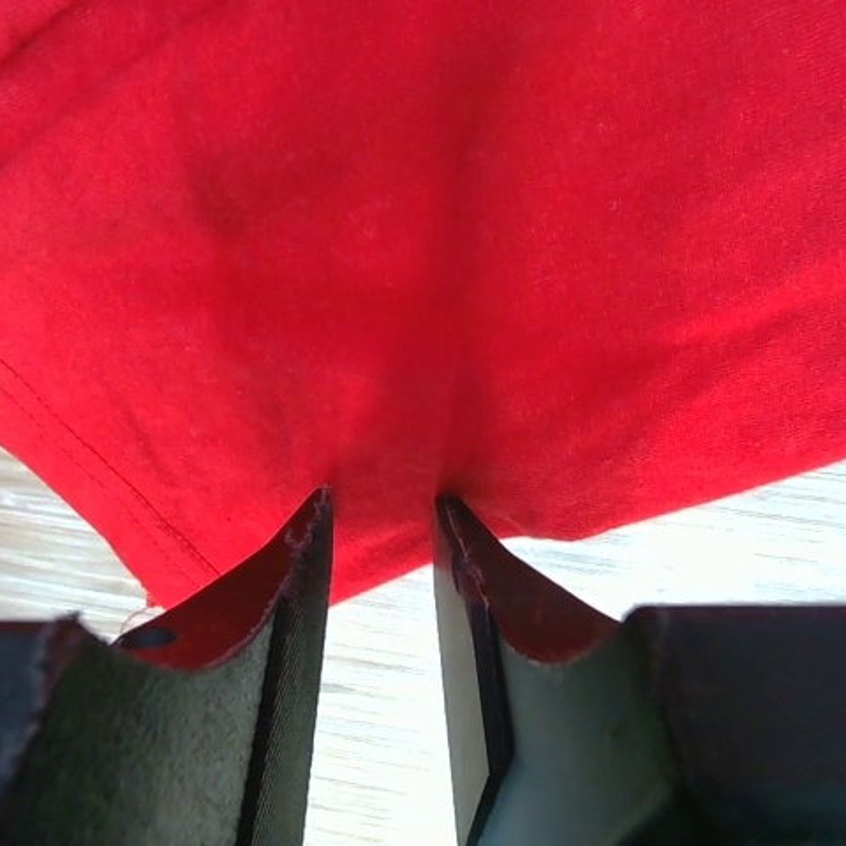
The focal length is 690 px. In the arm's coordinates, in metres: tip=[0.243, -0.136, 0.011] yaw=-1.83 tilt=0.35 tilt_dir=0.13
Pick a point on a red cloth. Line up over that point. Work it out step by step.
Red cloth: at (584, 268)
Spot straight below the gripper: (390, 500)
Offset right in the image ≈ 0.035 m
Offset up in the image ≈ 0.055 m
Image right, in the arm's axes = (cos(yaw), sin(yaw)) = (cos(-1.83), sin(-1.83)) = (-0.256, -0.967)
Image up, in the arm's axes = (-sin(yaw), cos(yaw)) = (0.967, -0.256)
Move = offset right * image right + offset up * image up = 0.035 * (-0.256, -0.967) + 0.055 * (0.967, -0.256) = (0.044, -0.048) m
New position = tip + move = (0.243, -0.136) + (0.044, -0.048) = (0.287, -0.184) m
Length of the move = sqrt(0.044^2 + (-0.048)^2) = 0.065 m
Lined up before the move (within 0.02 m)? 0.065 >= 0.02, so no
